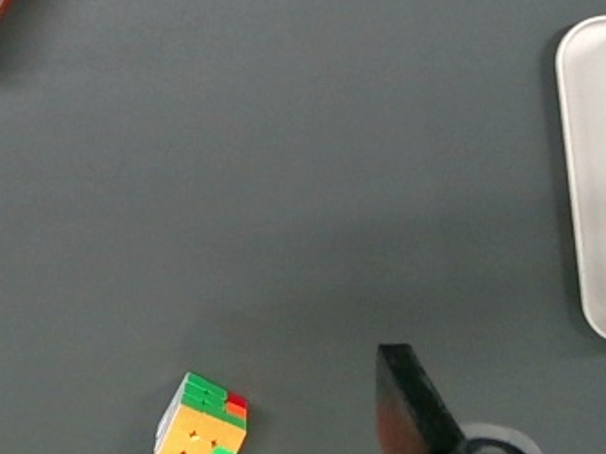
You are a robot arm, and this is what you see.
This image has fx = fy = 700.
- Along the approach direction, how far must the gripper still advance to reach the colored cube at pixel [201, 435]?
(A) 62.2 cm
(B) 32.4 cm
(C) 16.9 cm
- B
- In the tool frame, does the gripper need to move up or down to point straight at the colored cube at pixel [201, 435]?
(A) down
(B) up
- A
